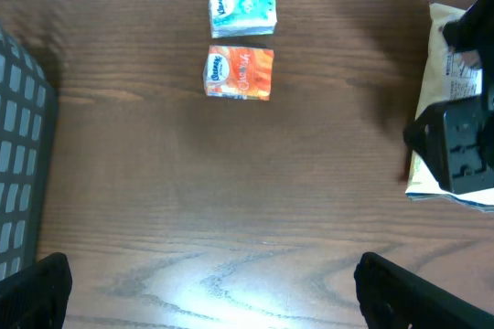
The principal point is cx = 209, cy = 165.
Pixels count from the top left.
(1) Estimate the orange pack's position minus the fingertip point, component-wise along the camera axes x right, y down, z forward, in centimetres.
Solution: 3.3, -14.4, 23.3
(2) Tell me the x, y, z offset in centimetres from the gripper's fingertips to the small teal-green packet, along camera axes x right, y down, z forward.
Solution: 3.6, -20.0, 23.7
